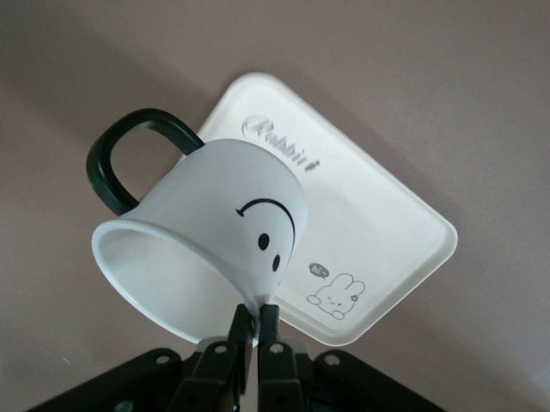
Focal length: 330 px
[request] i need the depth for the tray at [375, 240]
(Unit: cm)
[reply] Roughly 38.5cm.
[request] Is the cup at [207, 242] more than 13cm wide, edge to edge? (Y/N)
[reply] N
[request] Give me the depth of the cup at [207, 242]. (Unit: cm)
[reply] Depth: 13.4cm.
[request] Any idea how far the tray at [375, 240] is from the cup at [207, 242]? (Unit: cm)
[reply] Close to 28.8cm.
